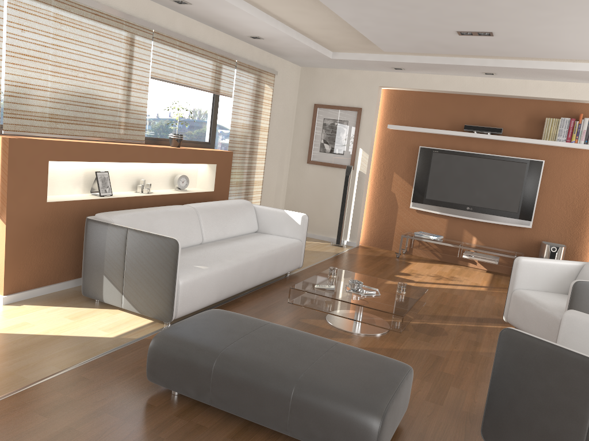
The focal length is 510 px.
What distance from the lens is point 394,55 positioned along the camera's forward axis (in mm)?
6198

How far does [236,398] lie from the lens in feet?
8.07

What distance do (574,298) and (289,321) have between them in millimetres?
2148

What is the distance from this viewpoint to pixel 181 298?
11.9 ft

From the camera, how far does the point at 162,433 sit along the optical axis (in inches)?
93.8

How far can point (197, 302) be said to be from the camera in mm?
3819

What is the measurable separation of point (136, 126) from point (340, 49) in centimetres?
284

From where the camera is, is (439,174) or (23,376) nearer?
(23,376)

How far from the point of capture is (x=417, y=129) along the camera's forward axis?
7.00 m

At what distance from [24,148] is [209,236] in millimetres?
1764

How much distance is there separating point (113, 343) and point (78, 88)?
6.80 feet

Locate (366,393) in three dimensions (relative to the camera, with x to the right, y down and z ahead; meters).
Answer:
(0.33, 0.78, 2.31)

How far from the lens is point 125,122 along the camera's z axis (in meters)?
4.58

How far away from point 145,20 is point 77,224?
191cm

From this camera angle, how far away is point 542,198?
6595 mm

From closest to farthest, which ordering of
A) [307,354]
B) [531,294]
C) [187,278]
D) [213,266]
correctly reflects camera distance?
[307,354], [187,278], [213,266], [531,294]

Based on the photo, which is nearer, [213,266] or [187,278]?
[187,278]

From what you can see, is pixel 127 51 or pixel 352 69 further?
pixel 352 69

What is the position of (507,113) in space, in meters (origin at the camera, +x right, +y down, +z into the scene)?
(2.78, -1.41, 6.68)

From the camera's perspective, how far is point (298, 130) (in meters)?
7.70

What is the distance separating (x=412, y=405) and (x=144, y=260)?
203 cm

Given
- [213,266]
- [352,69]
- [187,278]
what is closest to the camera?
[187,278]

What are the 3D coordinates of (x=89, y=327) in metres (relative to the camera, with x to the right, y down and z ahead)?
(-1.40, 0.73, 3.48)
